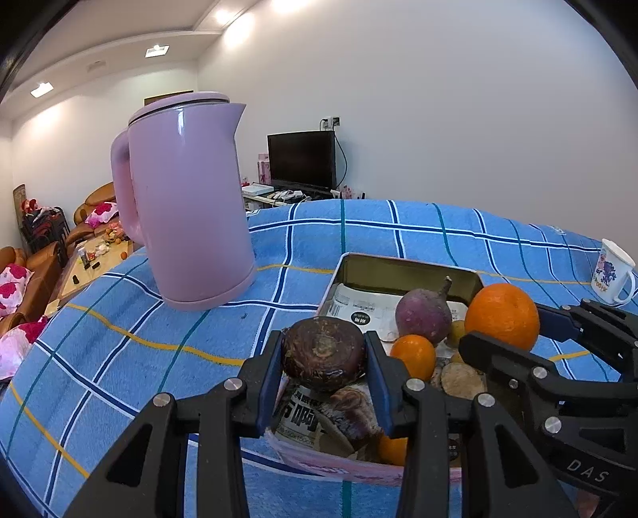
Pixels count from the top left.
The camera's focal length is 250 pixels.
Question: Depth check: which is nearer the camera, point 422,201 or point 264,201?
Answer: point 422,201

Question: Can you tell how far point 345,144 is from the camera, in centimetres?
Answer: approx. 161.5 cm

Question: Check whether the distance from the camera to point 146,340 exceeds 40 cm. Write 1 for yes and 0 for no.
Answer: 0

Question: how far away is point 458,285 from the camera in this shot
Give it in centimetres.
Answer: approx. 23.7 cm

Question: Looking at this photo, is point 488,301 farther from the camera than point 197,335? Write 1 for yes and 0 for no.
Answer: 0

